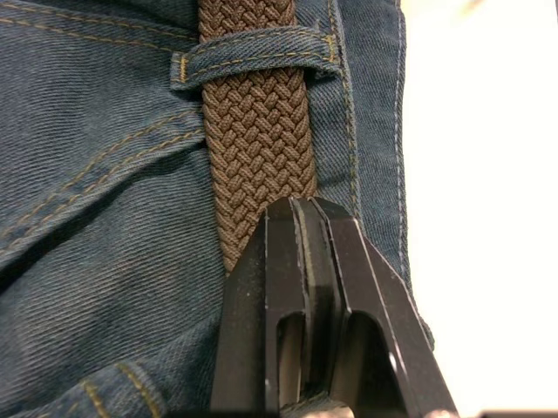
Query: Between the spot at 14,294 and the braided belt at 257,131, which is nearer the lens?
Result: The spot at 14,294.
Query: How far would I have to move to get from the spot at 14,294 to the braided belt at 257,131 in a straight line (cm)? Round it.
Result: ~7 centimetres.
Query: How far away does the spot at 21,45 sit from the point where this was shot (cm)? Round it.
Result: ~9 centimetres.
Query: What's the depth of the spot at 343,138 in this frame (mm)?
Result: ~105 millimetres.
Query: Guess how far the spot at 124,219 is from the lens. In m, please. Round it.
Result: ~0.09 metres.
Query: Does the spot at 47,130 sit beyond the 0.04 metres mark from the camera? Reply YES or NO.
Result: YES.
